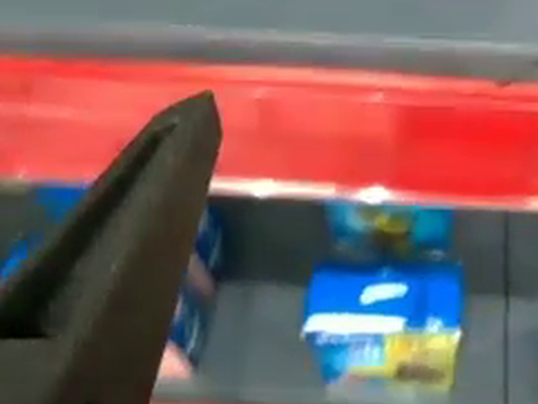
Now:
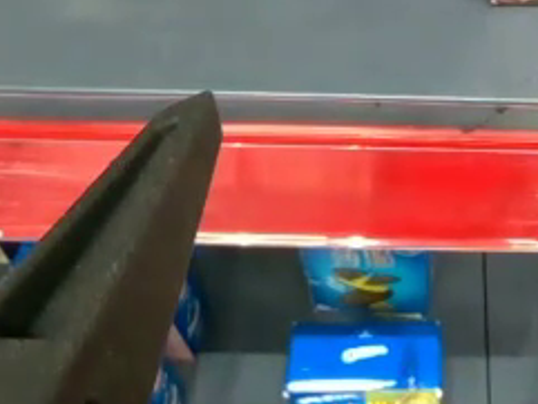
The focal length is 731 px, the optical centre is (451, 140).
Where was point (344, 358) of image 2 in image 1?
[364, 296]
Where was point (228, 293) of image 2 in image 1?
[249, 224]
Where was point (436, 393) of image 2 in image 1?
[454, 335]
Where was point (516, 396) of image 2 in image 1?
[534, 334]
